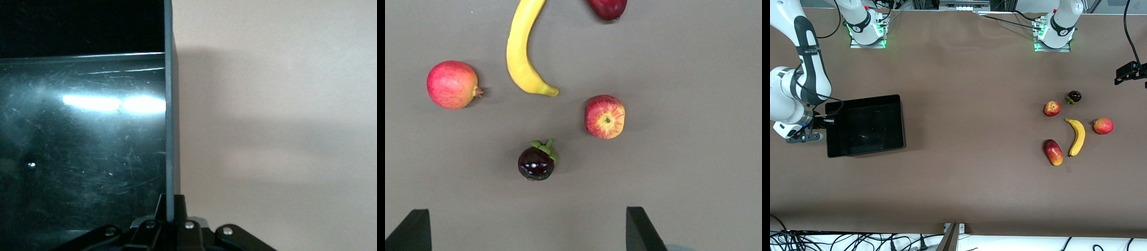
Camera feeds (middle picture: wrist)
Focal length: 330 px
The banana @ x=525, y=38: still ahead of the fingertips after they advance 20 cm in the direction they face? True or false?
true
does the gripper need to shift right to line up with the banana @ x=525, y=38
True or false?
false
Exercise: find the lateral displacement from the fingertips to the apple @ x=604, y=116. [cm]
Roughly 9.2 cm to the right.
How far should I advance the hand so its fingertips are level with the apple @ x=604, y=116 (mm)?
347 mm from the fingertips.
